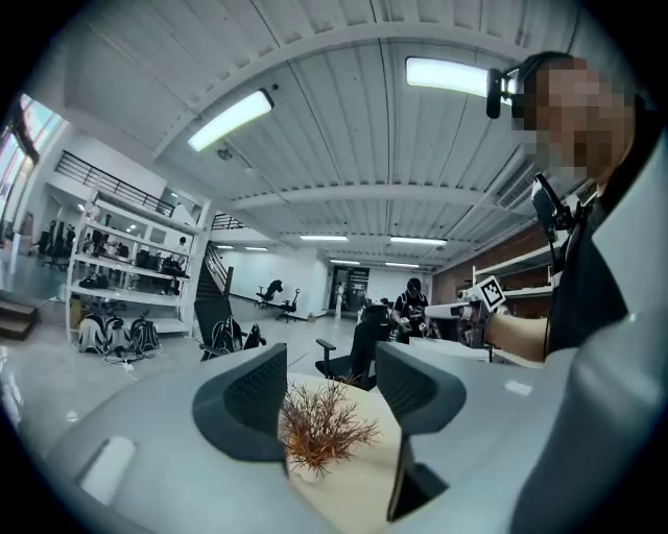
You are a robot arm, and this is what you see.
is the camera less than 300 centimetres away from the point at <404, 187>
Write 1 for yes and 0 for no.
1
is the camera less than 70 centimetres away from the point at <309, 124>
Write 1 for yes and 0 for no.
0
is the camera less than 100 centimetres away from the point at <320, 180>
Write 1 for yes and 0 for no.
0
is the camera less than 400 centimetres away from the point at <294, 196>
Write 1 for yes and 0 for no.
1
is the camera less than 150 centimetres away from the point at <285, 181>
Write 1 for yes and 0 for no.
0
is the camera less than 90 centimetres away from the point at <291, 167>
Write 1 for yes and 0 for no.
0
